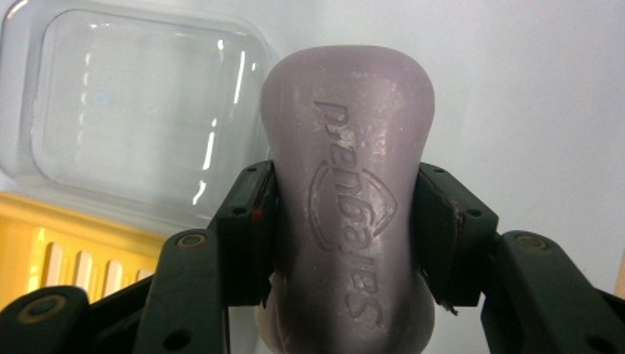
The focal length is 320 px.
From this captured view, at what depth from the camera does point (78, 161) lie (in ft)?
0.564

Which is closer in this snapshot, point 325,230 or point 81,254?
point 325,230

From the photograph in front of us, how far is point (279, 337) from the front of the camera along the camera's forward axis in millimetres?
84

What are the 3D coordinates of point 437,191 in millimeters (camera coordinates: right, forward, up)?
(31, 81, -3)

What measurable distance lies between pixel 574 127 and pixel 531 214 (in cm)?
4.3

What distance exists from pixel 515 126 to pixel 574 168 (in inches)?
1.28

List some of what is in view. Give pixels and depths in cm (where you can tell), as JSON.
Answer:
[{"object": "pale purple bar", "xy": [353, 214], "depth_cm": 7.9}, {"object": "clear lid", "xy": [139, 103]}]

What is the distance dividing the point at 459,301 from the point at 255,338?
0.411 feet

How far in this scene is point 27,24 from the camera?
169mm

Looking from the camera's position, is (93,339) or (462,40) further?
(462,40)

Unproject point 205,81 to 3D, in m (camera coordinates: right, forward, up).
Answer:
(-0.054, 0.161, 0.048)

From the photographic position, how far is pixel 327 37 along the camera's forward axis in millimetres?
153

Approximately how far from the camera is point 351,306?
7.7 cm

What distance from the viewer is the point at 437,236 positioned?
78 mm

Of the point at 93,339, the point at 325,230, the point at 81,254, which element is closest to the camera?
the point at 93,339

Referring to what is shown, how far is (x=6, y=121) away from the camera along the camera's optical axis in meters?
0.174

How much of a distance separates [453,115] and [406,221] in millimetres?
86

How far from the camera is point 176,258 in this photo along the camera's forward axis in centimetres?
6.4
